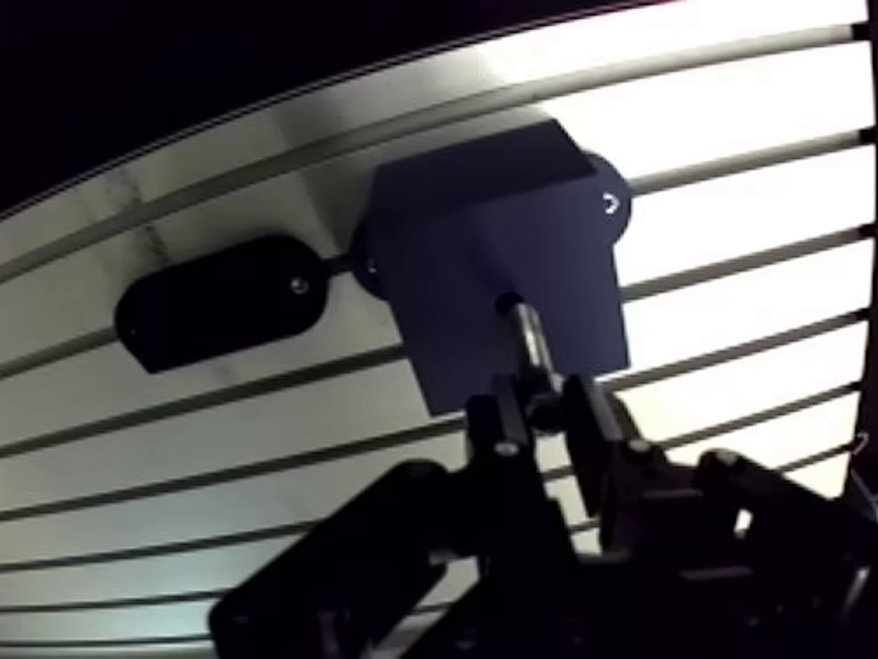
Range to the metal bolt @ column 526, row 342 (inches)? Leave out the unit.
7.5
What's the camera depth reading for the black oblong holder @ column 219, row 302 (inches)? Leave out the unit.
11.1
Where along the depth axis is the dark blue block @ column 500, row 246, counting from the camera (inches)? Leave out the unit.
8.1
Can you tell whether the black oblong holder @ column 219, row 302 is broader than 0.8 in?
yes
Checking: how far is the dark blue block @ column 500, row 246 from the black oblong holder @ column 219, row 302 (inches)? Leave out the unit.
5.3
